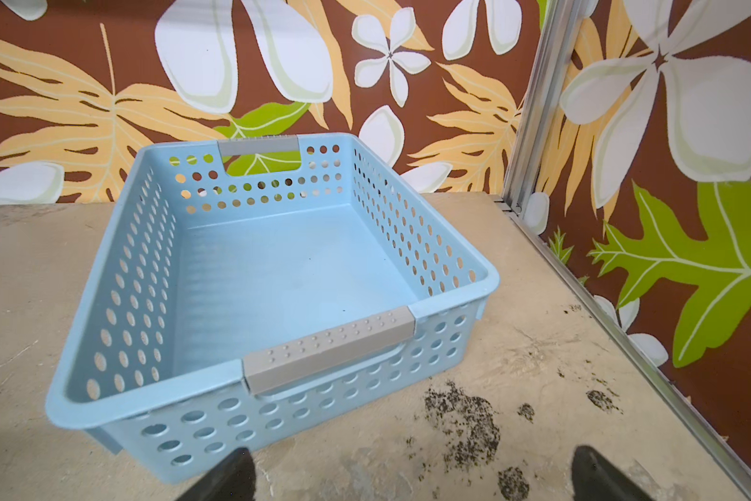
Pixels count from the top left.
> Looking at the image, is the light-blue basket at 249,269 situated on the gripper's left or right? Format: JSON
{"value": "left"}
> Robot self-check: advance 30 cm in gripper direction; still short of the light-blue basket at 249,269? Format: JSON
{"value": false}
